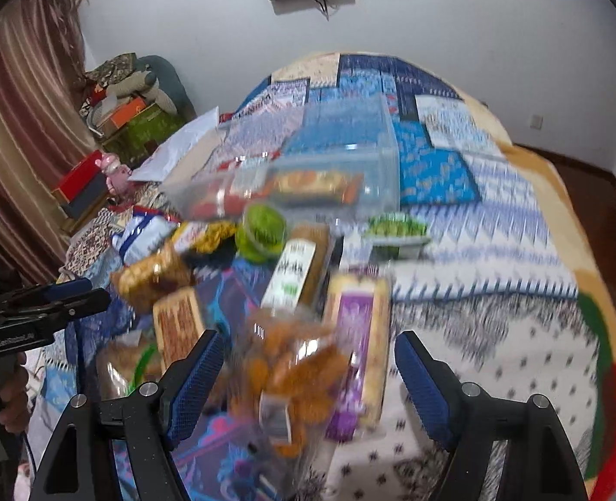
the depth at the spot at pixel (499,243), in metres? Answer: 0.194 m
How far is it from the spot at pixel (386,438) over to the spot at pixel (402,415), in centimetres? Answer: 1.8 cm
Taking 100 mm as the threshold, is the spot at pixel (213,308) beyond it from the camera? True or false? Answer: true
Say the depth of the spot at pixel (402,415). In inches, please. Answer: 5.3 in
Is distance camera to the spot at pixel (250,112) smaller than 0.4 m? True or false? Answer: false
